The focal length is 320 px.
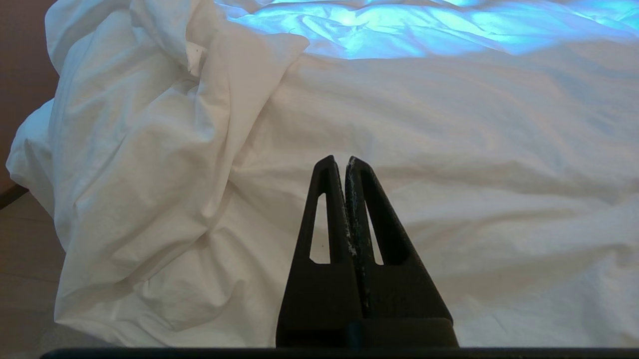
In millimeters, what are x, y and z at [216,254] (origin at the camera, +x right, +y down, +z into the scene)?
(-120, 85, 371)

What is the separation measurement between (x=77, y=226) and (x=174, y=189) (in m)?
0.094

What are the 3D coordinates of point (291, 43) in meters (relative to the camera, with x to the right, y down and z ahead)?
(-0.042, -0.200, 0.465)

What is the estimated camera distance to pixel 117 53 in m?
0.342

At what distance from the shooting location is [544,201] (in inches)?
11.95

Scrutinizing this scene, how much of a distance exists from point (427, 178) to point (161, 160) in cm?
26.2

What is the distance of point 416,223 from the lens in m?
0.303

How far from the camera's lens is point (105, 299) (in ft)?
1.228

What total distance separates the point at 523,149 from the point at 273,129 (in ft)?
0.904

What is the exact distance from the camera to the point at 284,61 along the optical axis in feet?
1.383

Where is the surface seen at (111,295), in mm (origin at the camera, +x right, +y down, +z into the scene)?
(-247, 137, 376)

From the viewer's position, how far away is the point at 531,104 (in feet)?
1.262

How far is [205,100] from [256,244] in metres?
0.170

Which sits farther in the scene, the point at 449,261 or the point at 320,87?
the point at 320,87

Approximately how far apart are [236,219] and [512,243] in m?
0.286

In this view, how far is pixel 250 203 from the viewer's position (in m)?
0.370

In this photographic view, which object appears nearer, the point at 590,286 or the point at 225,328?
the point at 590,286

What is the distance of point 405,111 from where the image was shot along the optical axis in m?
0.378

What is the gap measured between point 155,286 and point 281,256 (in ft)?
0.496

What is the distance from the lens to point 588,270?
0.901ft
